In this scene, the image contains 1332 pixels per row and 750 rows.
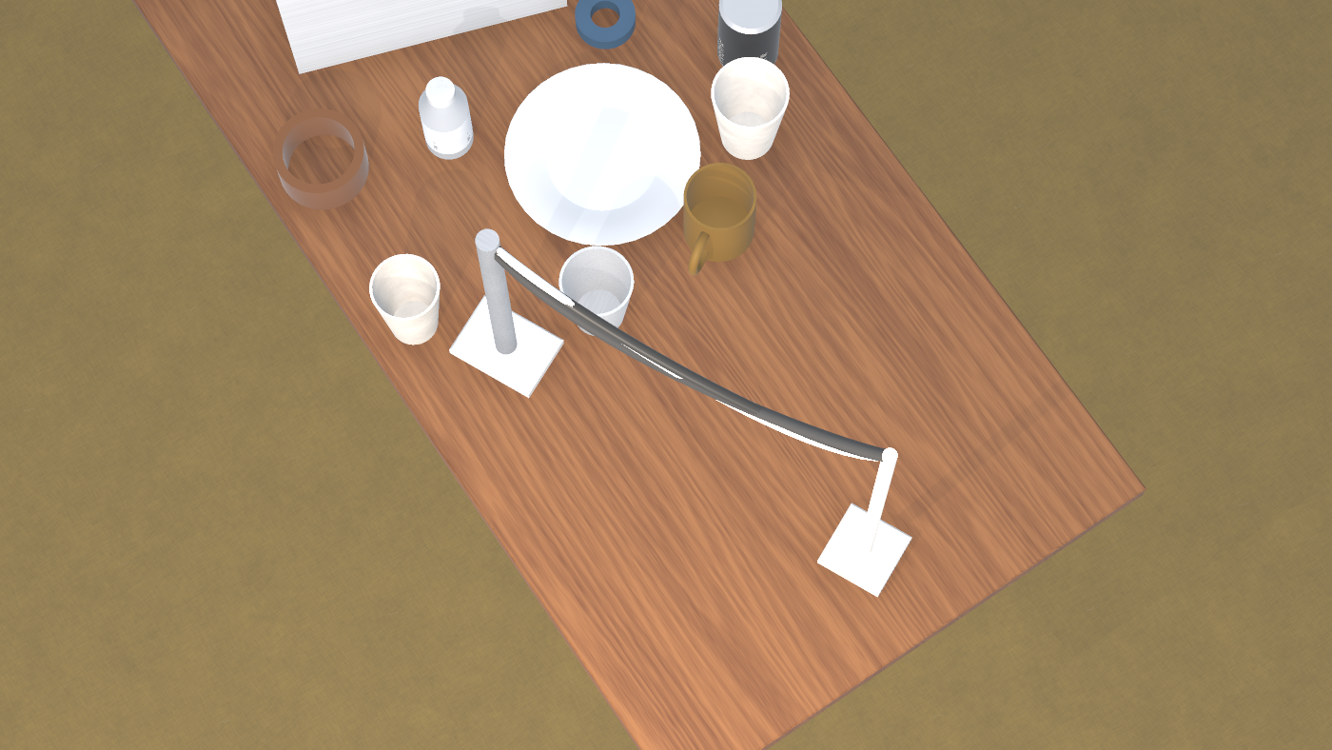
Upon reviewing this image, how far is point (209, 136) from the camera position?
3.950 metres

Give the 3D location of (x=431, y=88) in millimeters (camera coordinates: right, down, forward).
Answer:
(-242, -295, 2874)

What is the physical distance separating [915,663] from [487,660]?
0.571 meters

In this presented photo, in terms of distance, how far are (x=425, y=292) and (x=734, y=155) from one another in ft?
1.196

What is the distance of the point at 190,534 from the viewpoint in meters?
3.775

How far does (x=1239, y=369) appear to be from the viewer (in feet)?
12.604

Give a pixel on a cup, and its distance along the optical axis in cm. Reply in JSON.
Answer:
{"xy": [407, 297], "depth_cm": 292.3}

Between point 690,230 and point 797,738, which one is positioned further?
point 797,738

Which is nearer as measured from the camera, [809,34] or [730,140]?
[730,140]

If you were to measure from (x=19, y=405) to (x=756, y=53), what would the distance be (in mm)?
1374

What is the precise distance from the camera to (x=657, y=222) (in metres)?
2.946

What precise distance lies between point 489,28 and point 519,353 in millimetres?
379

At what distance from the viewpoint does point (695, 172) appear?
2.880 metres

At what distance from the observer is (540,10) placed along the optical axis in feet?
9.952

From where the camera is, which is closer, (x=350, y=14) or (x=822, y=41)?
(x=350, y=14)

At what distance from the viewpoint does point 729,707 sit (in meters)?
2.806

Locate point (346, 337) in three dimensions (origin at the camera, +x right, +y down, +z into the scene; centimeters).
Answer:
(-44.2, -5.2, 385.9)

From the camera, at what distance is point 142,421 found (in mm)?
3823
